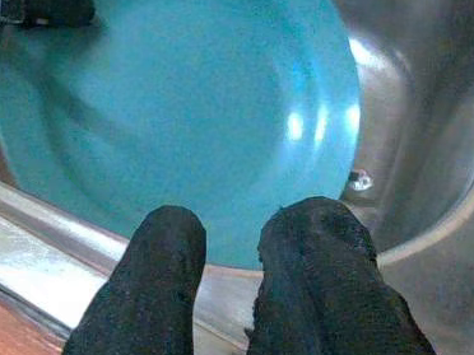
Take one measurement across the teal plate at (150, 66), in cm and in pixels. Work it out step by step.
Real span: about 19.9 cm
Endpoints: (32, 29), (356, 130)
Apparent span = sqrt((356 - 32)^2 + (130 - 29)^2) = 339 px
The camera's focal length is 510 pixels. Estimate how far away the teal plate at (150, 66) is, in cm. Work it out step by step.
Distance from the camera = focal length * real span / apparent span = 510 * 19.9 / 339 = 29.9 cm
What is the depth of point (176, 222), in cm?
9.4
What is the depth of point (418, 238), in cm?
15.7
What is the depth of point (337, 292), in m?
0.069
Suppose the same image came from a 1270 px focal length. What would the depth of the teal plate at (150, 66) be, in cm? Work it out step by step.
Distance from the camera = focal length * real span / apparent span = 1270 * 19.9 / 339 = 74.6 cm
